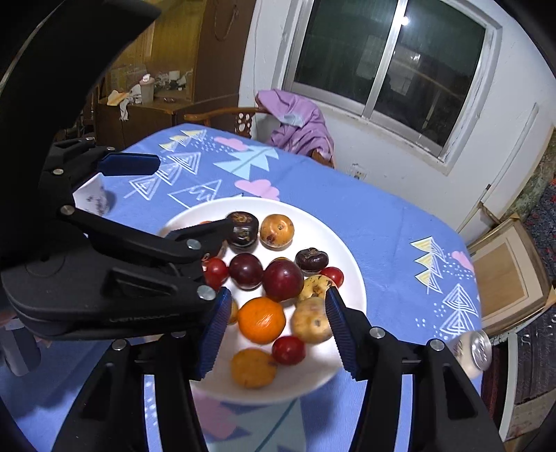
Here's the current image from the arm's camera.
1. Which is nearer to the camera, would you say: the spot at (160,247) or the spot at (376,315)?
the spot at (160,247)
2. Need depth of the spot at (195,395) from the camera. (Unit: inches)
6 inches
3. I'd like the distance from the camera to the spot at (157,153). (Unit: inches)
16 inches
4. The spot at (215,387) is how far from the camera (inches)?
6 inches
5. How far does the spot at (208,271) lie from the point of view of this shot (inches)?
9 inches
